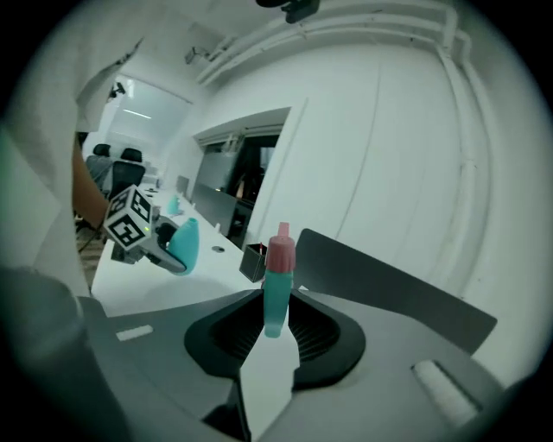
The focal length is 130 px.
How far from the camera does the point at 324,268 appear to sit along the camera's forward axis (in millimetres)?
378

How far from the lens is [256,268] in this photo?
1.414ft

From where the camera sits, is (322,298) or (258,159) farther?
(258,159)

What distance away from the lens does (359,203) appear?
53.8 cm

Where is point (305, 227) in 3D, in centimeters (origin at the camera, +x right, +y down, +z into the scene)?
(14.7, 3.0, 67.4)

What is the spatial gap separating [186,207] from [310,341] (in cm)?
130.0

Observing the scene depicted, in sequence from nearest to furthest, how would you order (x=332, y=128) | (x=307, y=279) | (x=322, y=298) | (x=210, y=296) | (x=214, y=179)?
1. (x=322, y=298)
2. (x=210, y=296)
3. (x=307, y=279)
4. (x=332, y=128)
5. (x=214, y=179)

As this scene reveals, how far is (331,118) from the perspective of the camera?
1.992 feet

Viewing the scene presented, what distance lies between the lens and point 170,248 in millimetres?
238

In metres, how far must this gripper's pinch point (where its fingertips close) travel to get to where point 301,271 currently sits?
0.350

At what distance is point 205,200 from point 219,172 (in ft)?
3.257

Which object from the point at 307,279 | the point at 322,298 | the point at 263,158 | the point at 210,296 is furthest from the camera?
the point at 263,158

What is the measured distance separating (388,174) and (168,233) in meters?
0.833

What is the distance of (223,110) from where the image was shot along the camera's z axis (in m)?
1.294

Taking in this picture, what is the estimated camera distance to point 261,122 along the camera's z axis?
1.013 m

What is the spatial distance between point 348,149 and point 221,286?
0.806 metres

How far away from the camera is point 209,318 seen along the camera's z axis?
0.175ft

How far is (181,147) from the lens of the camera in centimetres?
182.6

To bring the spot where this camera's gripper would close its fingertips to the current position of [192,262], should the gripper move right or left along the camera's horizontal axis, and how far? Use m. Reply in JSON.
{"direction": "left", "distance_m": 0.185}

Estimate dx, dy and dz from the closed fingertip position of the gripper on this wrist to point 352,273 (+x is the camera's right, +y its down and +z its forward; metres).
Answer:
(0.220, 0.094, 0.222)

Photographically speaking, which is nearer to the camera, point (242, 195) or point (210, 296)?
point (210, 296)

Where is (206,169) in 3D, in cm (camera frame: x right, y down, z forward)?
(-120.1, -89.1, 198.4)

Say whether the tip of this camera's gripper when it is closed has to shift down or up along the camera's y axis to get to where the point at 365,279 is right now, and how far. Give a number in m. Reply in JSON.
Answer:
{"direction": "down", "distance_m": 0.106}

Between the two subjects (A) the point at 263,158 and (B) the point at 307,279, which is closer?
(B) the point at 307,279

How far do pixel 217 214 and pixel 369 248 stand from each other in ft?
2.833

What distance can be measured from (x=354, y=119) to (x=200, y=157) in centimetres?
255.0

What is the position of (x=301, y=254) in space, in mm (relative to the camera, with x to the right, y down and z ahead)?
(83, 109, 426)
